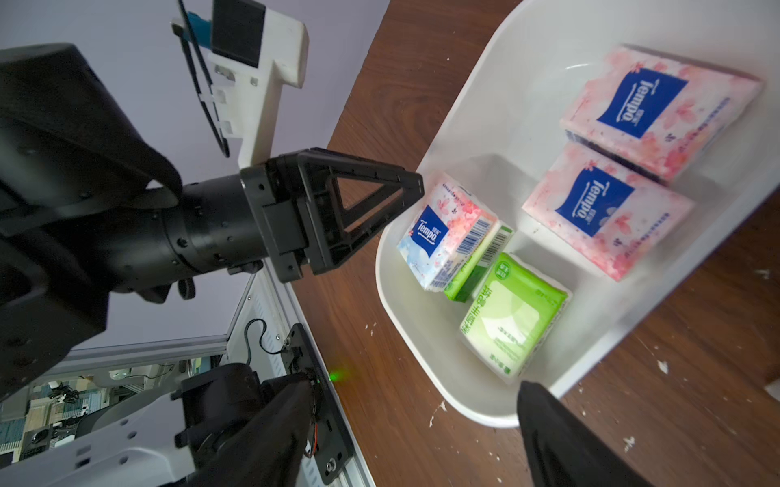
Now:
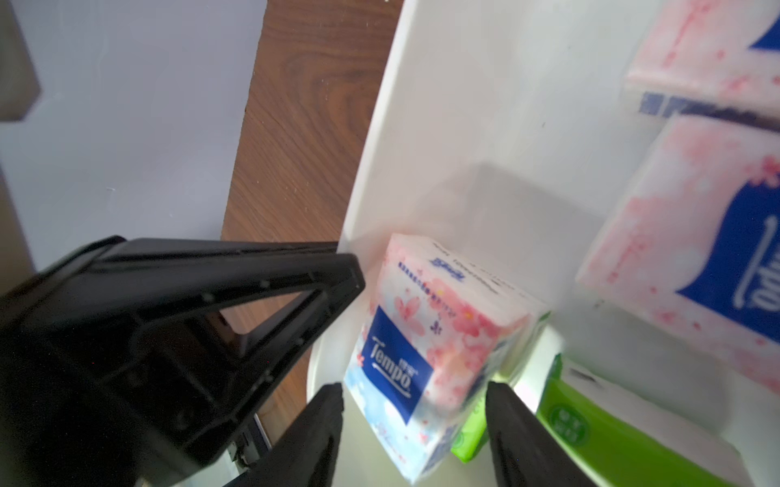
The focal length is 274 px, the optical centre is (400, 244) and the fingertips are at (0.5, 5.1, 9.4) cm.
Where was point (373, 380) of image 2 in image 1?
[416, 240]
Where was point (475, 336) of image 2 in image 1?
[470, 213]
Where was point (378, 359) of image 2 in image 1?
[421, 230]
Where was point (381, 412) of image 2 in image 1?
[417, 255]
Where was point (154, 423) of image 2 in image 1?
[323, 228]
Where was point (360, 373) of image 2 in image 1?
[409, 239]
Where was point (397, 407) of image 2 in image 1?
[426, 250]
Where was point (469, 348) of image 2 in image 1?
[466, 219]
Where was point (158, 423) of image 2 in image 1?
[324, 229]
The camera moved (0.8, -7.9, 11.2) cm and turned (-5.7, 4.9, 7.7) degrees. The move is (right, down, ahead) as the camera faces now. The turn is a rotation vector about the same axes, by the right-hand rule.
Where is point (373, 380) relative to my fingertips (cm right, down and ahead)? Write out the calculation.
In image 1: (416, 240)
Lens distortion: small
With the camera's turn undone = (416, 240) rotated by (5.7, -4.9, -7.7) degrees = (390, 212)
Parallax in y = 212 - 380 = -168 px
Pixels from centre = 212 - 244 = -32 px
Depth = (focal length × move down - pixels from centre × move ahead) / parallax = (274 × (-7.9) - (-32) × 11.2) / (-168) = (-2164.6 - (-358.4)) / (-168) = -1806.2 / (-168) = 10.8 cm
Right of the camera ≈ -1.0 cm
Down from the camera ≈ 5.0 cm
From the fingertips = (right, down, depth) - fingertips = (-1.0, 5.0, 10.8) - (0.5, 5.1, 9.4) = (-1.5, -0.1, 1.4) cm
Between the fingers? maybe
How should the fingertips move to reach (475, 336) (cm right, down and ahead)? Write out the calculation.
In image 1: (470, 213)
Lens distortion: small
With the camera's turn undone = (470, 213) rotated by (5.7, -4.9, -7.7) degrees = (440, 178)
Parallax in y = 178 - 336 = -158 px
Pixels from centre = 178 - 244 = -66 px
Depth = (focal length × move down - pixels from centre × move ahead) / parallax = (274 × (-7.9) - (-66) × 11.2) / (-158) = (-2164.6 - (-739.2)) / (-158) = -1425.4 / (-158) = 9.0 cm
Right of the camera ≈ 2.5 cm
Down from the camera ≈ 2.8 cm
From the fingertips = (right, down, depth) - fingertips = (2.5, 2.8, 9.0) - (0.5, 5.1, 9.4) = (2.0, -2.3, -0.4) cm
Between the fingers? no
